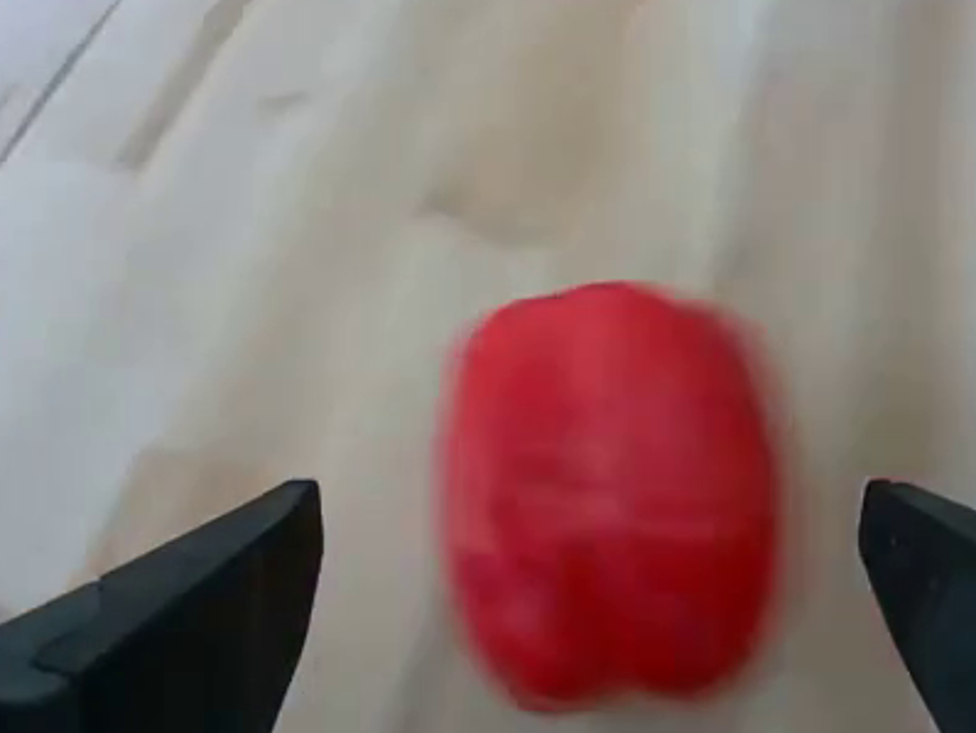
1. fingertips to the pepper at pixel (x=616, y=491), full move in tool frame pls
right by 9 millimeters, down by 22 millimeters and forward by 48 millimeters
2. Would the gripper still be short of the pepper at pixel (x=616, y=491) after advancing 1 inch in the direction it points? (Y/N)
Y
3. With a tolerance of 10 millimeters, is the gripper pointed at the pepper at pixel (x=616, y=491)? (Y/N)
N
